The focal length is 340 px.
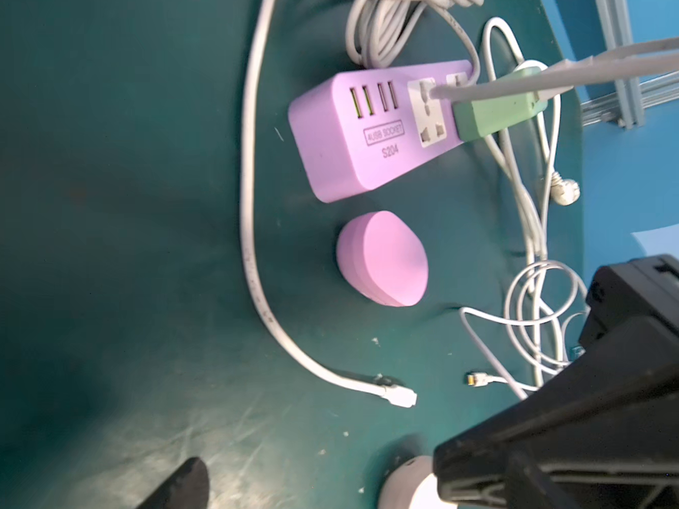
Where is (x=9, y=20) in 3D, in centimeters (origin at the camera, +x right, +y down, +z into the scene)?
(-8.9, -6.0, 10.1)

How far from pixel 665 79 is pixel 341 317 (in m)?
0.78

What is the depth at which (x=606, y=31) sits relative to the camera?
19.62 inches

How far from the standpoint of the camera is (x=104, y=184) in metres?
0.11

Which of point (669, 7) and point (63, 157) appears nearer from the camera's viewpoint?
point (63, 157)

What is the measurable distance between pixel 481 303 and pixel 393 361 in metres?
0.13

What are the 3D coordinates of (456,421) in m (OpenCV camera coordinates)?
(0.093, 0.123, 0.259)

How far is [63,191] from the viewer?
0.10 metres

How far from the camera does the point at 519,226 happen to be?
37.8 centimetres

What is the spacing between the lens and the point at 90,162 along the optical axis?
11.0cm

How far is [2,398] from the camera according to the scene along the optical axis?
9.3 centimetres

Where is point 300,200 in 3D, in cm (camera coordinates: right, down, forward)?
(-1.8, -2.3, 16.5)

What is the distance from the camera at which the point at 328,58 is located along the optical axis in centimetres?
18.3

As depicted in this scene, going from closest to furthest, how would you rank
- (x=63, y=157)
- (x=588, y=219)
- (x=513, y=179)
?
1. (x=63, y=157)
2. (x=513, y=179)
3. (x=588, y=219)

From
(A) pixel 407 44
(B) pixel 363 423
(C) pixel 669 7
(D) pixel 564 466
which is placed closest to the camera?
(D) pixel 564 466

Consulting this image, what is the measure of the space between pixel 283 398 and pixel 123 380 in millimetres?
64

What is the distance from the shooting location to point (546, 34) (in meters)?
0.50

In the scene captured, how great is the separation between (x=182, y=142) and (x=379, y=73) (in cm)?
9.5

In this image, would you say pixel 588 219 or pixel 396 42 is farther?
pixel 588 219

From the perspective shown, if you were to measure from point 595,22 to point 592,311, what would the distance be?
60.8 cm

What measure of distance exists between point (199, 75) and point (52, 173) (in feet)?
0.20

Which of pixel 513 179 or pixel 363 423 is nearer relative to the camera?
pixel 363 423

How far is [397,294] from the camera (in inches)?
6.95
